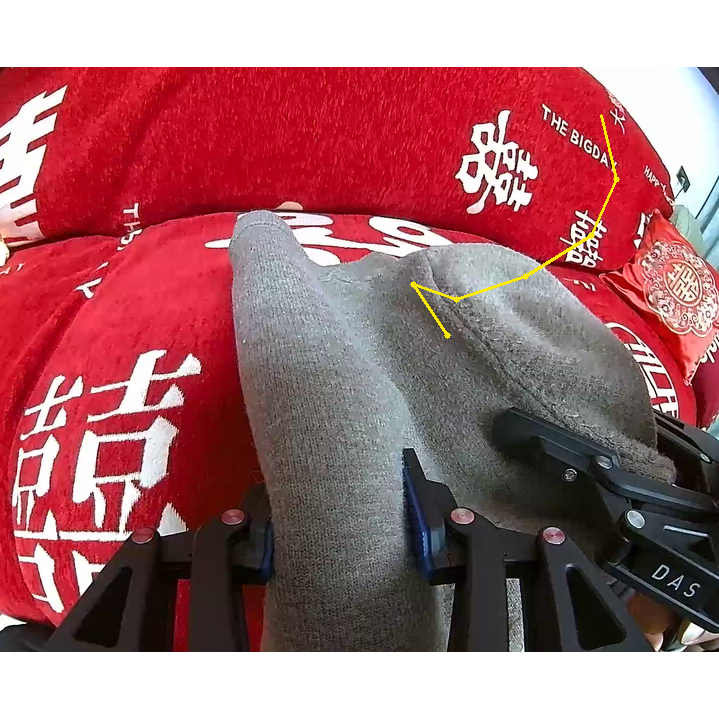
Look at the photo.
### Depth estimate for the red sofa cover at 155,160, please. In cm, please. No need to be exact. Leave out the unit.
29

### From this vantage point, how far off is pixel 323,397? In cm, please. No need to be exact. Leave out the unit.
10

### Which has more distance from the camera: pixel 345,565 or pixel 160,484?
pixel 160,484

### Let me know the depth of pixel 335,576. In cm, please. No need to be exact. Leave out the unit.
6

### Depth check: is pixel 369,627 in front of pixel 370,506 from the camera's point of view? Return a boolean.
True

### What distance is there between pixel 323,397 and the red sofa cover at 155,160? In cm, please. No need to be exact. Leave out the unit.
44

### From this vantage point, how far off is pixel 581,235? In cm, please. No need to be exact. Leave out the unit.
55

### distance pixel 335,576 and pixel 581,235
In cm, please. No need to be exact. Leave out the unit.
80

